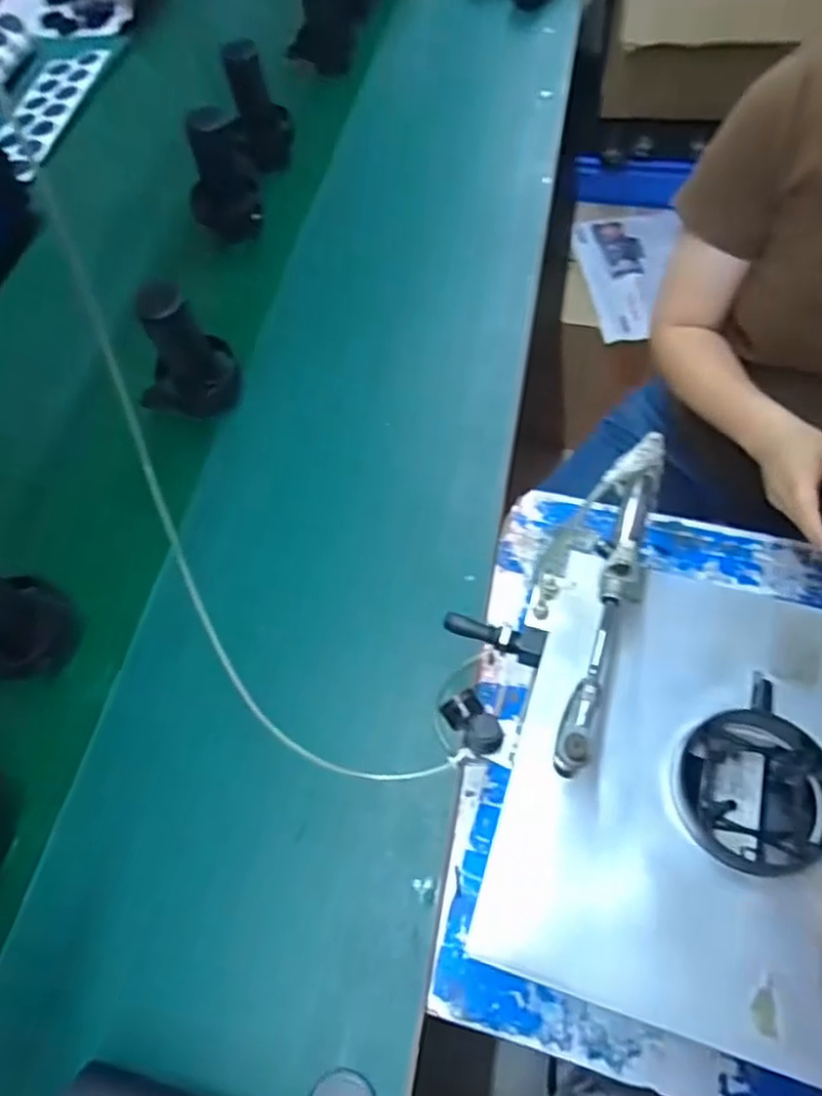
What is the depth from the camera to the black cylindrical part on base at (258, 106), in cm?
108.5
